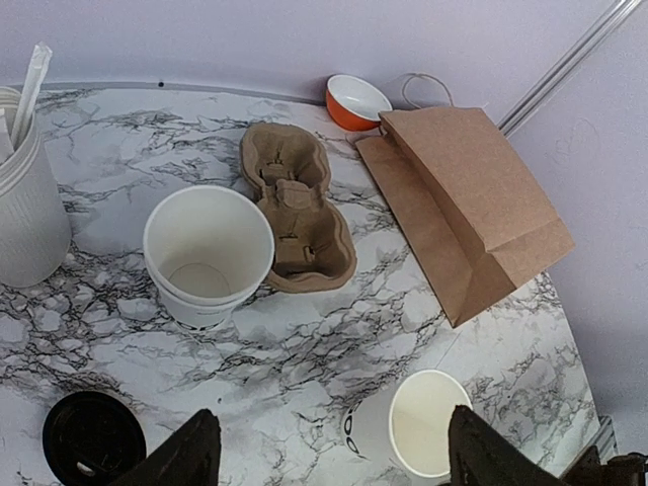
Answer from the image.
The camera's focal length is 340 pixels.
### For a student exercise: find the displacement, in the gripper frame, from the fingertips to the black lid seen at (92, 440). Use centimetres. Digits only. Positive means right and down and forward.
-19.9, 14.4, 5.9

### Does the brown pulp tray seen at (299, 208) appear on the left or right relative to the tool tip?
left

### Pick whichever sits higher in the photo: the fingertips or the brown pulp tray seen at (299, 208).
the brown pulp tray seen at (299, 208)

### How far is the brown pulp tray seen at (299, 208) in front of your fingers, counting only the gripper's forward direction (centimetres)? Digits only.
27.7

